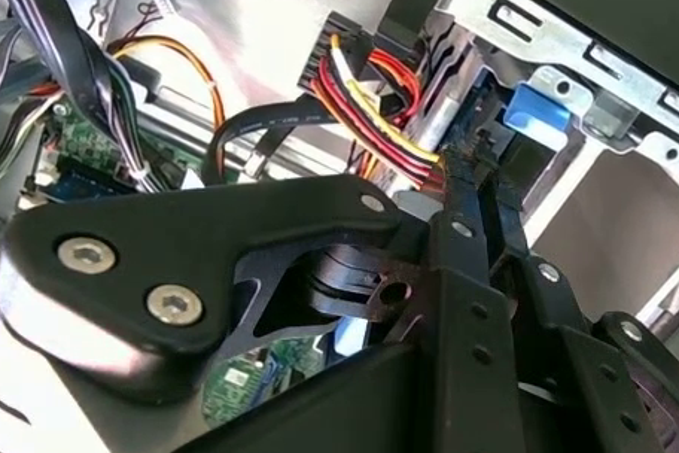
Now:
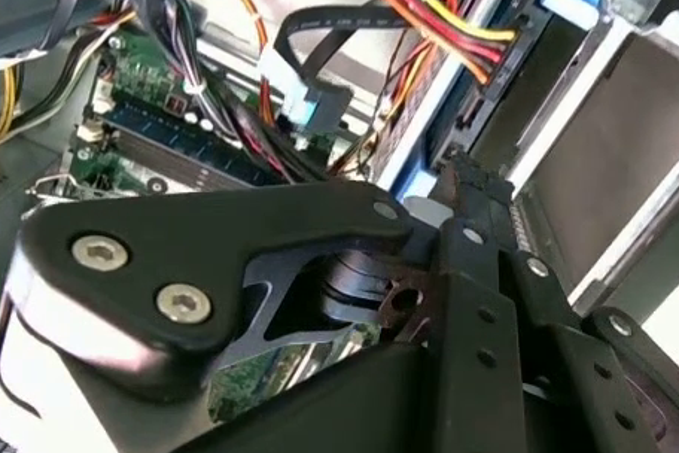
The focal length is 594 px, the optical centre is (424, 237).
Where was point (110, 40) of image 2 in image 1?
[55, 108]
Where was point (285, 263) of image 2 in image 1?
on the gripper
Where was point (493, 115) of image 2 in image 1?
hidden
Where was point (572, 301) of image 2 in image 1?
hidden
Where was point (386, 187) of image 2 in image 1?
hidden
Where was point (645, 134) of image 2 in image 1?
[626, 226]
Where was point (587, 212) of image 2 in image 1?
hidden
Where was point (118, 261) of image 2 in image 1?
on the gripper
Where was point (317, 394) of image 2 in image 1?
on the gripper
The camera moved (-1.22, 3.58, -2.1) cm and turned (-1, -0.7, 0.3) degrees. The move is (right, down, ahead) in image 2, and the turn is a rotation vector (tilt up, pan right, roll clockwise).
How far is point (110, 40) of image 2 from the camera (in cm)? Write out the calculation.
Match in image 1: (55, 108)
Lens distortion: small
Without the rotation = (55, 108) rotated by (1, 0.7, -0.3) degrees = (63, 100)
Parallax in y = 100 - 40 = 60 px
Pixels from centre = 100 - 237 = -137 px
Depth = (focal length * move down - pixels from centre * move ahead) / parallax = (594 * 3.58 - (-137) * (-2.1)) / 60 = (2126.52 - 287.7) / 60 = 1838.82 / 60 = 30.6 cm
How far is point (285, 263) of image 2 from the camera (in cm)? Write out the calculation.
Match in image 1: it moves with the camera, so can't triangulate
Depth by eye ~ 9.4 cm
